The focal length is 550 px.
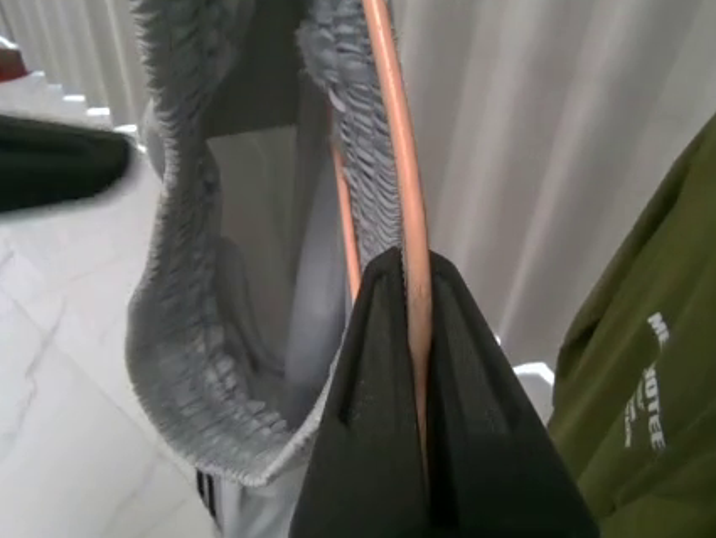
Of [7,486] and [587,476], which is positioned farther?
[7,486]

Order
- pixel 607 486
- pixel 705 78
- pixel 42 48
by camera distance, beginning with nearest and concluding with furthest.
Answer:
pixel 607 486, pixel 705 78, pixel 42 48

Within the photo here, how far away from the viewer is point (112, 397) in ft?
4.42

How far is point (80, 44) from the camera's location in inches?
84.19

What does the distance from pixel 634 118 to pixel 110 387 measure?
1320mm

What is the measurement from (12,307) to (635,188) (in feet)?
5.27

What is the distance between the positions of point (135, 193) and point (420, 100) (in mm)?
1197

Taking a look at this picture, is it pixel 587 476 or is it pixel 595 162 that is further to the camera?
pixel 595 162

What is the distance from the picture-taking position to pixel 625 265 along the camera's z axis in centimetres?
58.0

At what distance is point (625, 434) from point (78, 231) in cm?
175.6

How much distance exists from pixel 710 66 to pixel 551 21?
28.4cm

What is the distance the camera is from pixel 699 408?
455 millimetres

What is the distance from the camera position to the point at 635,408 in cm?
54.0

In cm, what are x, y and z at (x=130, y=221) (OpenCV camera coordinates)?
(-77.9, -16.3, 186.4)

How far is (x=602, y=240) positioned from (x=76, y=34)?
2.06 metres

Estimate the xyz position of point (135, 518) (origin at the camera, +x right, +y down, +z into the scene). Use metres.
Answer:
(-0.467, 0.523, 1.130)

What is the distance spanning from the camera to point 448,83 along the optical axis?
122.9 cm

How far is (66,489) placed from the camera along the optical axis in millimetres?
1161

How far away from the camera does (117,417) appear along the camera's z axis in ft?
4.28

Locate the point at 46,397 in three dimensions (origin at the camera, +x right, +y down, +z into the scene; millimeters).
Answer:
(-766, 314, 1328)

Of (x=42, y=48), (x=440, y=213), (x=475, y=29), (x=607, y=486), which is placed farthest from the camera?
(x=42, y=48)

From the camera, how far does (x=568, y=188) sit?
3.718 ft

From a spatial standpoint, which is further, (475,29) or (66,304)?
(66,304)
